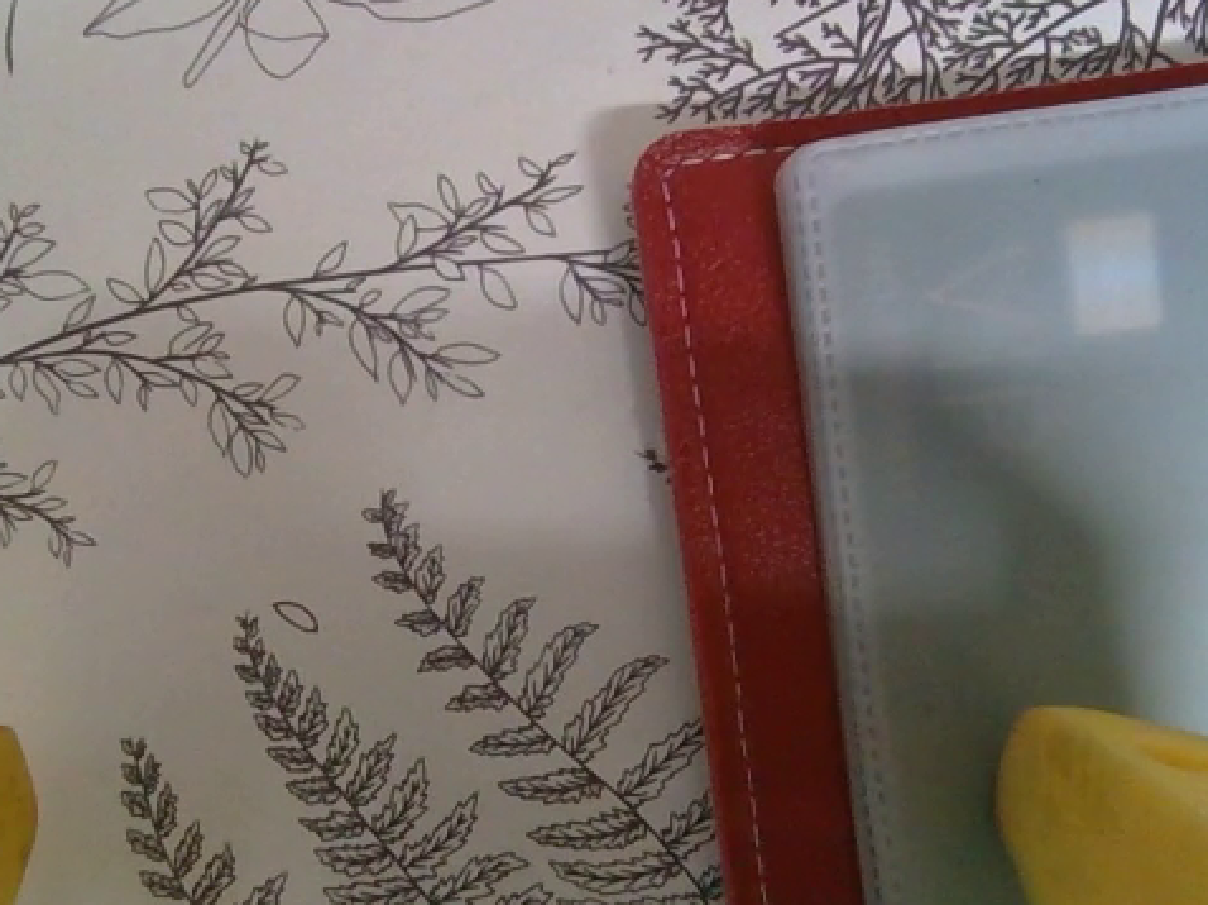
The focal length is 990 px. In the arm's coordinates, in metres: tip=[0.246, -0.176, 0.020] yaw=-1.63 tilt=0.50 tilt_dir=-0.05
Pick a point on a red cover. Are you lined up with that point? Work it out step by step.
Red cover: at (703, 185)
Spot straight below the gripper: (515, 735)
Offset right in the image ≈ 0.020 m
Offset up in the image ≈ 0.056 m
Image right, in the arm's axes = (cos(yaw), sin(yaw)) = (cos(-1.63), sin(-1.63)) = (-0.059, -0.998)
Image up, in the arm's axes = (-sin(yaw), cos(yaw)) = (0.998, -0.059)
Move = offset right × image right + offset up × image up = 0.020 × (-0.059, -0.998) + 0.056 × (0.998, -0.059) = (0.055, -0.023) m
Goal = tip + move = (0.246, -0.176) + (0.055, -0.023) = (0.301, -0.199) m
Distance to move = √(0.055² + (-0.023)²) = 0.060 m
Lined up (within 0.02 m)? 0.060 ≥ 0.02, so no
